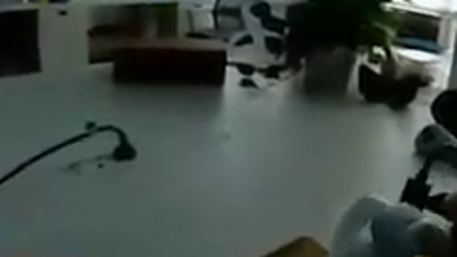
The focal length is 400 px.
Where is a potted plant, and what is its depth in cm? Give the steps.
Location: (340, 16)
Edges: (285, 39), (393, 12)
Size in pixels = sqrt((393 - 285)^2 + (39 - 12)^2) = 111 px
Real size ≈ 31.2 cm
Distance from the camera = focal length * real size / size in pixels = 400 * 31.2 / 111 = 112.4 cm
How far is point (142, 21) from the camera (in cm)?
385.7
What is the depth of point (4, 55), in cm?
367.0
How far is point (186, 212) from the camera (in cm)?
50.7
